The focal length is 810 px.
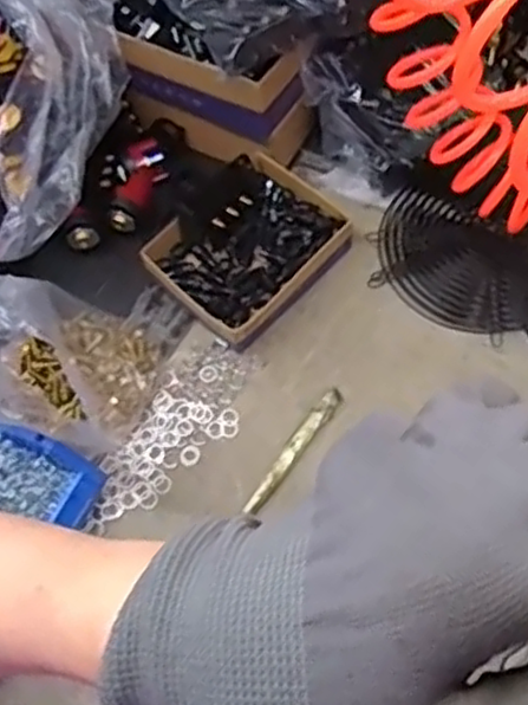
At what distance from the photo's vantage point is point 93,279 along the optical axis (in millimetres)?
858

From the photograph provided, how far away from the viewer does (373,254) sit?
0.822 m

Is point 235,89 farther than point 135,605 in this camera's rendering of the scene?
Yes

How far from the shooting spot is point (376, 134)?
836mm

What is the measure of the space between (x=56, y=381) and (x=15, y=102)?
0.263 meters

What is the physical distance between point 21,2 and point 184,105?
174 millimetres

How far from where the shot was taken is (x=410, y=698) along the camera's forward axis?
6.63 inches

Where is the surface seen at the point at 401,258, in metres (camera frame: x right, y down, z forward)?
(0.141, -0.096, 0.825)

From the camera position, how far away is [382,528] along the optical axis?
7.09 inches

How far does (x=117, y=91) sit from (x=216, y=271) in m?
0.204

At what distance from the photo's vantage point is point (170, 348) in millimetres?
798

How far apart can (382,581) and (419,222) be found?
70.0 centimetres

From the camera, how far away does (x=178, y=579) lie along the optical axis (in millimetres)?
204

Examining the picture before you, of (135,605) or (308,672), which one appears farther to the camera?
(135,605)

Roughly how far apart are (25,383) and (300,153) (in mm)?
374

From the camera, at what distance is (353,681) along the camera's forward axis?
17.0cm

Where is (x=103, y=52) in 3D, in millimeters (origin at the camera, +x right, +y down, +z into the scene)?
(-154, -289, 804)

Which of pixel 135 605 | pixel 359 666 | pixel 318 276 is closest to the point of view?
pixel 359 666

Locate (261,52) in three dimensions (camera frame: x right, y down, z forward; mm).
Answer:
(-1, -269, 737)

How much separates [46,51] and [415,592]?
2.360ft

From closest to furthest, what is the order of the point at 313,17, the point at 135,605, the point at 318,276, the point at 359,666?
the point at 359,666 → the point at 135,605 → the point at 313,17 → the point at 318,276

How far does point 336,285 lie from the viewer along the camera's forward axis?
31.97 inches
